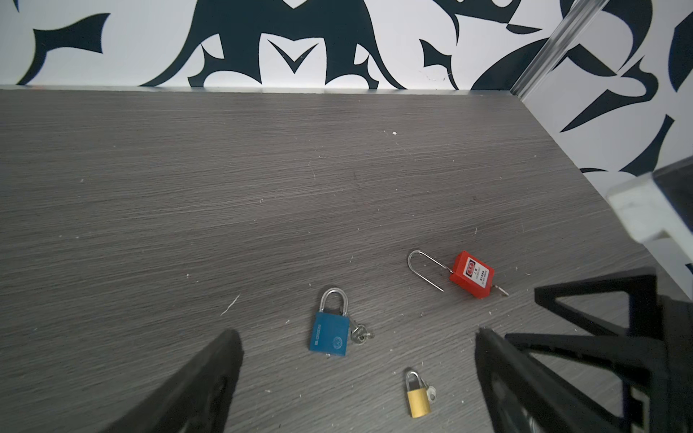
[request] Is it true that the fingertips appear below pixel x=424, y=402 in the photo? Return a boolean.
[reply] False.
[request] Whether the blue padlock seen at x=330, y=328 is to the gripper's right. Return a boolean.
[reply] False
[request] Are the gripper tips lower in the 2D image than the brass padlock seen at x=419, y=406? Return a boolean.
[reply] False.
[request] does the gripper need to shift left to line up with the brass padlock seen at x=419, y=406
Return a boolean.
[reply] False
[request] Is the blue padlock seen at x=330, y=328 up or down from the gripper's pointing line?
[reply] Down.
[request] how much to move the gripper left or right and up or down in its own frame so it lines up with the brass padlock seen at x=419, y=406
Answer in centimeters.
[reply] 6.5 cm right, then 18.4 cm down.
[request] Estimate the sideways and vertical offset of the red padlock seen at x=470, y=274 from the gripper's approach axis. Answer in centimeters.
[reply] 15.0 cm right, then 12.5 cm down.
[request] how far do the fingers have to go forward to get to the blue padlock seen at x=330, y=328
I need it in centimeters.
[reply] Roughly 11.2 cm.
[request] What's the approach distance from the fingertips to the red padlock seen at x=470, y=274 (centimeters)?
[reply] Roughly 17.9 cm.
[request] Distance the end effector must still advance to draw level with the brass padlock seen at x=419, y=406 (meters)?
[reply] Roughly 0.069 m.
